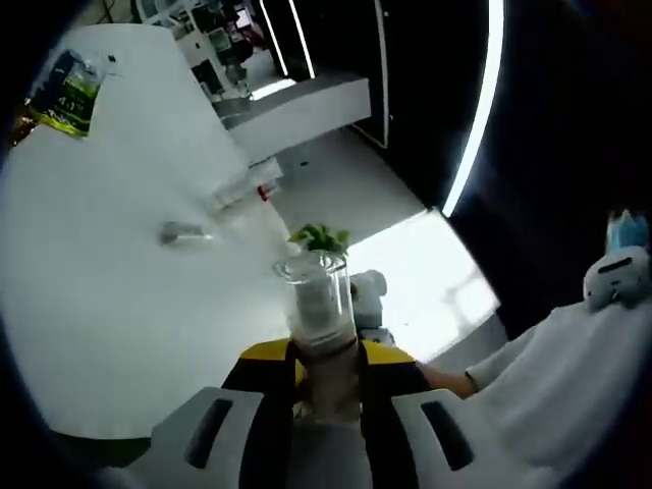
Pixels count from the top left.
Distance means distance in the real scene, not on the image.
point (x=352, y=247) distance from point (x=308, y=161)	1.80 m
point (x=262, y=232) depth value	0.88 m
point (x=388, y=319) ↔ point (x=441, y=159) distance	2.29 m
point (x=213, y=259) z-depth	0.37 m
